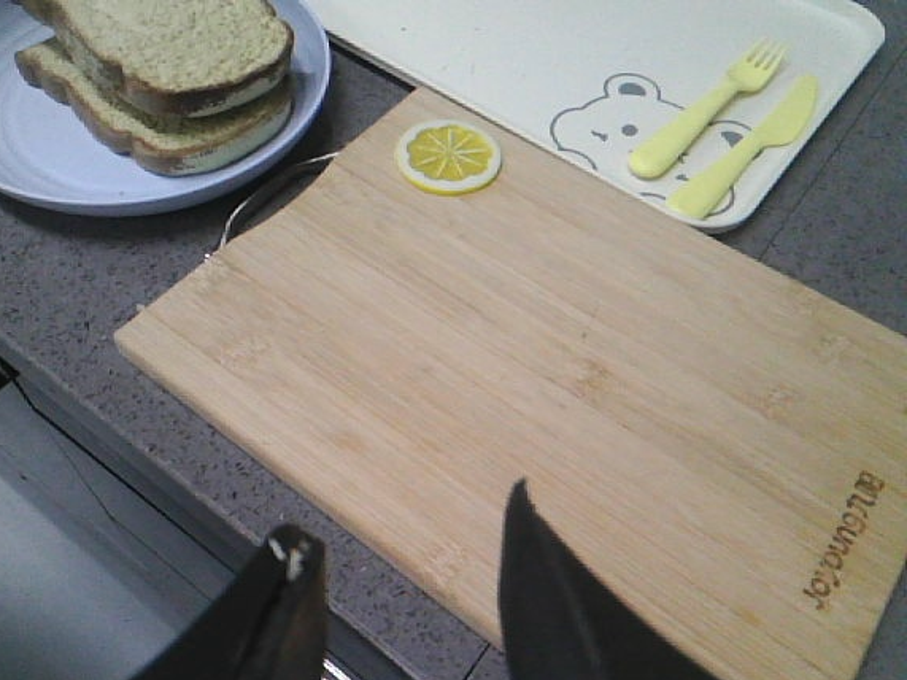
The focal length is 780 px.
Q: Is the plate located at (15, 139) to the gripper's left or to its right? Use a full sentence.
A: Horizontally, the plate located at (15, 139) is offset from the gripper to the left.
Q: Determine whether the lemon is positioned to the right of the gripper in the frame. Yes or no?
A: Yes.
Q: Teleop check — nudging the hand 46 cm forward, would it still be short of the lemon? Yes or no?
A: No.
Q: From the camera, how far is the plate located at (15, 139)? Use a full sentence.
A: The plate located at (15, 139) lies at roughly 45 cm from the camera.
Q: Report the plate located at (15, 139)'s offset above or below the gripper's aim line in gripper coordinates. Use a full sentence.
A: The gripper's vertical error to the plate located at (15, 139), expressed in its own frame, is 3 cm up.
